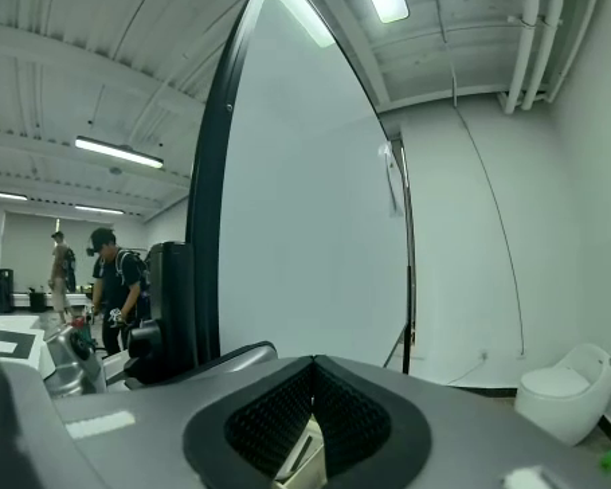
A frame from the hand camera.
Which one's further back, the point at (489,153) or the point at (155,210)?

the point at (155,210)

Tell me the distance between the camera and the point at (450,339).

1.20m

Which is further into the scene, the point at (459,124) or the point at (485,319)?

the point at (459,124)

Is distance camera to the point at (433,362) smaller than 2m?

yes

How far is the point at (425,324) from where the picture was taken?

1.33m

